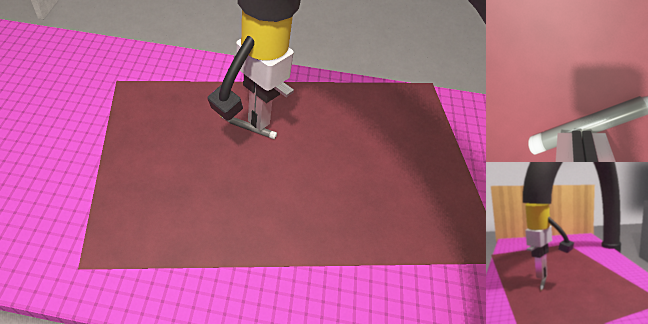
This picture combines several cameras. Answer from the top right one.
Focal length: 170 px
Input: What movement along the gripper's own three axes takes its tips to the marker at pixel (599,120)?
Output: 1.2cm right, then 1.6cm up, then 0.5cm forward
